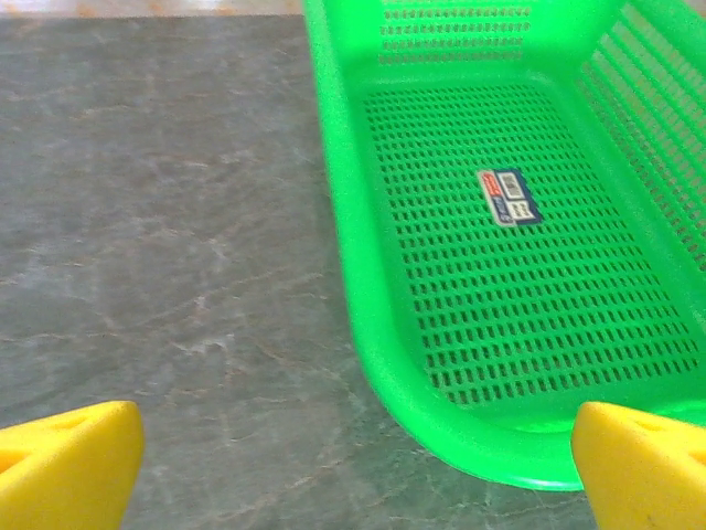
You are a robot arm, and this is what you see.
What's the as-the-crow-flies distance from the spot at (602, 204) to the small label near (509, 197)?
The distance separating the spot at (602, 204) and the small label near (509, 197) is roughly 7.1 cm.
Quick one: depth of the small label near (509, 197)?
In this image, the depth of the small label near (509, 197) is roughly 31.9 cm.
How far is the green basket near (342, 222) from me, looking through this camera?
By my estimate, the green basket near (342, 222) is 18.2 cm from the camera.
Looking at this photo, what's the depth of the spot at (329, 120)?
The camera sees the spot at (329, 120) at a depth of 21.8 cm.
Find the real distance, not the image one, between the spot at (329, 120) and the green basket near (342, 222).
The distance separating the spot at (329, 120) and the green basket near (342, 222) is roughly 6.6 cm.
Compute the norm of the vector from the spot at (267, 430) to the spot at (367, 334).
The Euclidean distance from the spot at (267, 430) to the spot at (367, 334) measures 10.8 cm.
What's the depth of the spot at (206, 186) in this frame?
The camera sees the spot at (206, 186) at a depth of 31.8 cm.
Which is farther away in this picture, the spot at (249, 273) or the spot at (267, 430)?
Comparing the spot at (249, 273) with the spot at (267, 430), the object at greater depth is the spot at (249, 273).
